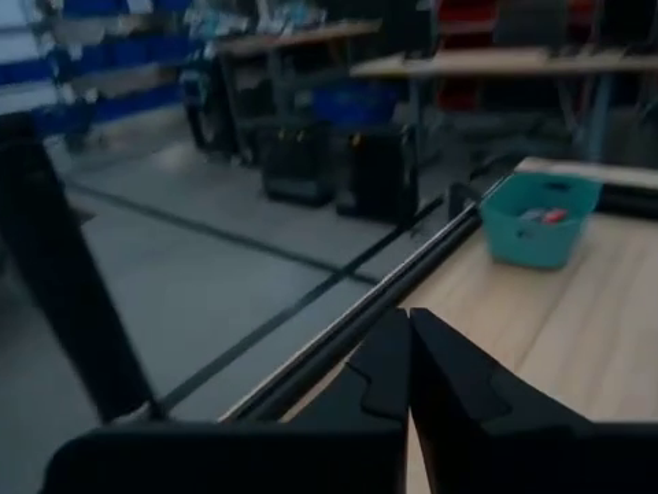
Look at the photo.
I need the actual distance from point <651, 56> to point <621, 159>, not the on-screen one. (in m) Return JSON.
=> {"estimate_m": 0.76}
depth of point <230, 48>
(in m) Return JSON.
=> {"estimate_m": 3.47}
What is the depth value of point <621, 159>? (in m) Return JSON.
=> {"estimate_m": 2.72}
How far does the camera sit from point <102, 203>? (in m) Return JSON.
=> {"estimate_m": 3.56}
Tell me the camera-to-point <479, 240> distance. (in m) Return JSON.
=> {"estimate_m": 0.54}
